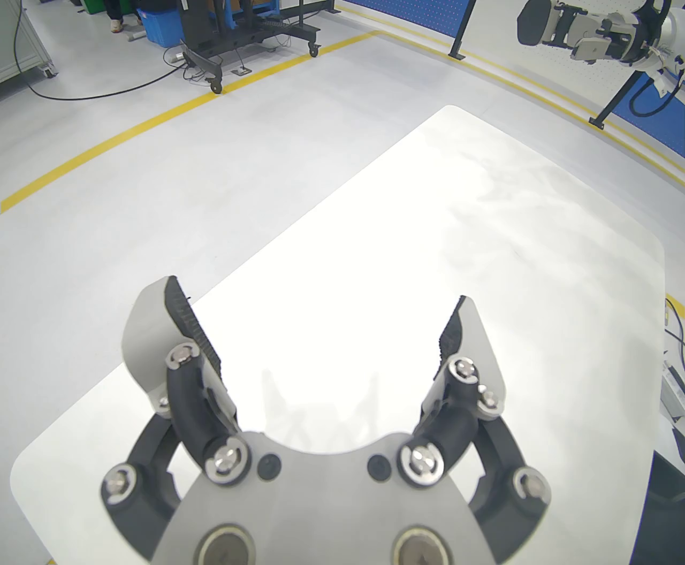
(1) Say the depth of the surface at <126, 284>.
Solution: about 37.4 in
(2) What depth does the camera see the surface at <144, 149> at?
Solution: about 52.0 in
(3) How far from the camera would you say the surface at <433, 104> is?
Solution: about 72.3 in
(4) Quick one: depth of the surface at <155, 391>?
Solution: about 2.9 in
